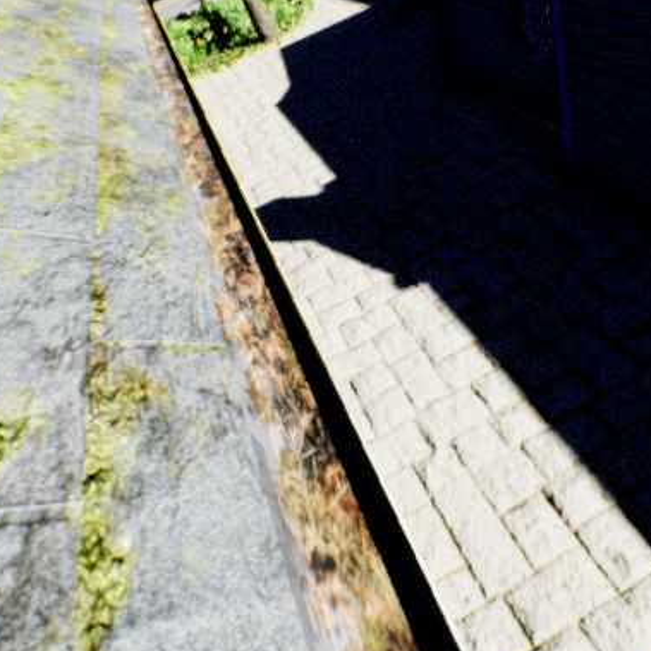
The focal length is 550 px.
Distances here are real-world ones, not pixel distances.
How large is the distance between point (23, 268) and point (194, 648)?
972 millimetres

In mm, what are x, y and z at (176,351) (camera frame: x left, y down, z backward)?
(331, 49, -1279)

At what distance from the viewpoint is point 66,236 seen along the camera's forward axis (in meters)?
1.54

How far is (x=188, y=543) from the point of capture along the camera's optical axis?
0.92 meters

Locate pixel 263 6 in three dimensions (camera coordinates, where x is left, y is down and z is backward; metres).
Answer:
(1.77, -9.27, -15.00)

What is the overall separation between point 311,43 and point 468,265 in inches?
420

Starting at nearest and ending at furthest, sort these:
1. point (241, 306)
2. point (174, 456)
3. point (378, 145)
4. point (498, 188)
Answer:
1. point (174, 456)
2. point (241, 306)
3. point (498, 188)
4. point (378, 145)

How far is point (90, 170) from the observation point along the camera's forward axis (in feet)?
6.35

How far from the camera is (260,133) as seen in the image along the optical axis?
11035mm

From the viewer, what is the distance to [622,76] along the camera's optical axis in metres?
4.98

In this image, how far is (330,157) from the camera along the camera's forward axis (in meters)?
9.26

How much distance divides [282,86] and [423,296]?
8542 mm

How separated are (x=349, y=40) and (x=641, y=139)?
33.0 feet

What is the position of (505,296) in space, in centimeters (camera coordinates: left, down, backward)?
(-194, -33, -575)

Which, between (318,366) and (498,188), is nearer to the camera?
(318,366)

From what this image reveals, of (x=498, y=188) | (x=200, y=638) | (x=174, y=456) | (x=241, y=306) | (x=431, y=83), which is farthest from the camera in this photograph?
(x=431, y=83)

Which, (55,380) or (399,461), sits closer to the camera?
(55,380)

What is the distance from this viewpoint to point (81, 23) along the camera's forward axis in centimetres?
409

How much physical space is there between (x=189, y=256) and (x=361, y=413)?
13.2ft

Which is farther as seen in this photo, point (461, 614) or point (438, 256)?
point (438, 256)

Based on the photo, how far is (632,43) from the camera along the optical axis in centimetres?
463

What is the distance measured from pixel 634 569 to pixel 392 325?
122 inches

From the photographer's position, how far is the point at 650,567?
3755 millimetres
